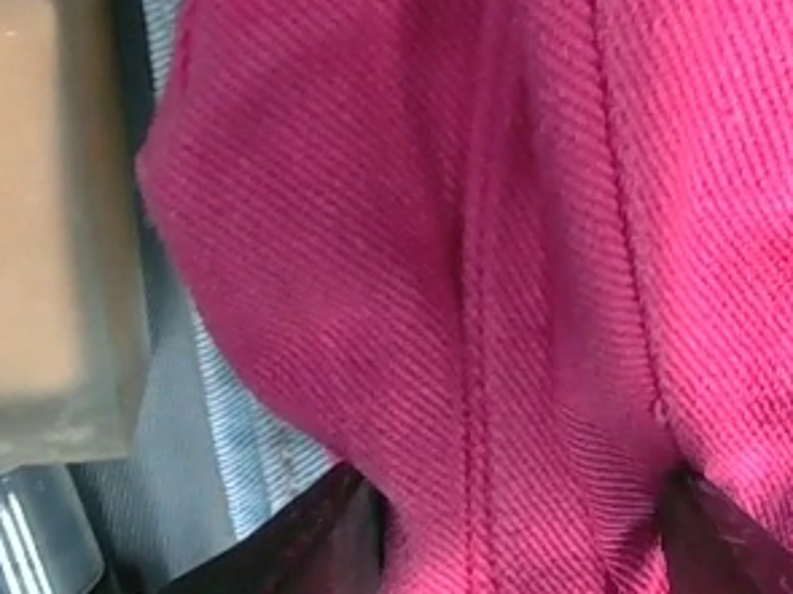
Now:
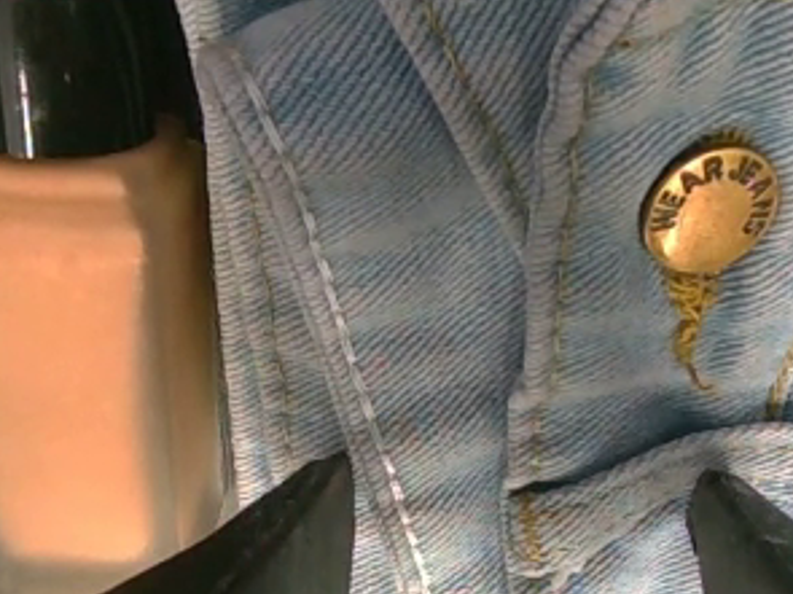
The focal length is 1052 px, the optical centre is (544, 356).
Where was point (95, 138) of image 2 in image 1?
out of view
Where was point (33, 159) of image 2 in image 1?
out of view
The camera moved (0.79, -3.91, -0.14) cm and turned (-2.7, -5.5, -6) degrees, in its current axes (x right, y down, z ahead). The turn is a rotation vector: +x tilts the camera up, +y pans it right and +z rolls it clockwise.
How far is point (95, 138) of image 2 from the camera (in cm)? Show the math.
Same point in image 1: out of view, so can't triangulate
Estimated depth ~ 12.9 cm
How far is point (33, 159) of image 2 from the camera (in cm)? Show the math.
Same point in image 1: out of view, so can't triangulate
Estimated depth ~ 12.7 cm
